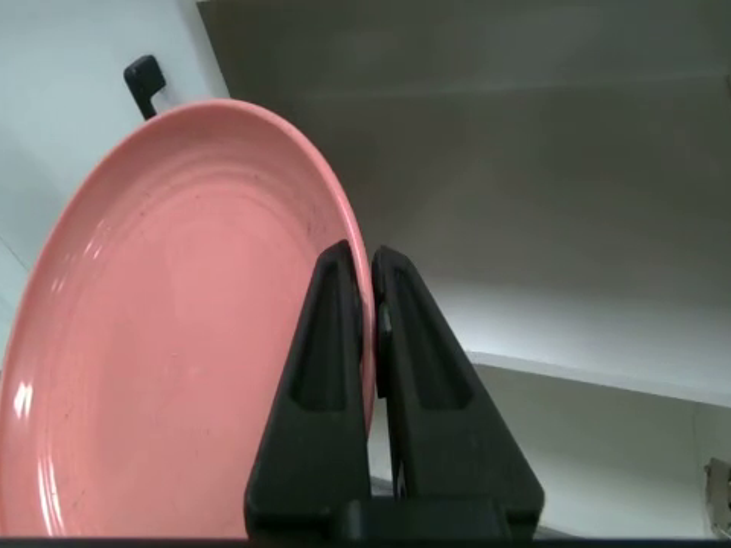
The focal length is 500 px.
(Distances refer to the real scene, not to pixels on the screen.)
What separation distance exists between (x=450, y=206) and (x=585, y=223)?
0.142 m

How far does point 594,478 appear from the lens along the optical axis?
602mm

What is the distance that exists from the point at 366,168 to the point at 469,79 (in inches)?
10.18

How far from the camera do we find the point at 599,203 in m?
0.536

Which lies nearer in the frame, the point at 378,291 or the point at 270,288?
the point at 378,291

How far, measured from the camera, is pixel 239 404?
0.471 feet

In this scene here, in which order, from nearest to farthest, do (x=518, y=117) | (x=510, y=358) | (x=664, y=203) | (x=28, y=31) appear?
(x=28, y=31)
(x=510, y=358)
(x=664, y=203)
(x=518, y=117)

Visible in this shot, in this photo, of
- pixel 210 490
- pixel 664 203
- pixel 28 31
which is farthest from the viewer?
pixel 664 203

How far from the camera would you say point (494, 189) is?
58.5 cm

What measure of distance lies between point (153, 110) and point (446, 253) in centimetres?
31.7

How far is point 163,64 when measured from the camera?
0.289 m

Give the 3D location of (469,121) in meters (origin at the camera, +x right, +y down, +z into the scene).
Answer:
(0.146, -0.218, 0.715)

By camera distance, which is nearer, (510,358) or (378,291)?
(378,291)

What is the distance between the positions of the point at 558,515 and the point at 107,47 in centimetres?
63.7

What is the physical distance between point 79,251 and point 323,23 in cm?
72.9

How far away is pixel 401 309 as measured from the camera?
0.101 m

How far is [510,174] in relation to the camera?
1.976 feet

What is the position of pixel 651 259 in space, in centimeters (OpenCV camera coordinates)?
(25.8, -1.3, 46.6)

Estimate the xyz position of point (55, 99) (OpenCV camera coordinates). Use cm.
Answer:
(-22.8, -12.8, 34.2)

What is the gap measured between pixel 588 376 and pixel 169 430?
33.9 centimetres

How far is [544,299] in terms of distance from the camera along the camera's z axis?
44.9cm

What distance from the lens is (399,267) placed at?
11.0 centimetres

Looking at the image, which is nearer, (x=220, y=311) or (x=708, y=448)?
(x=220, y=311)
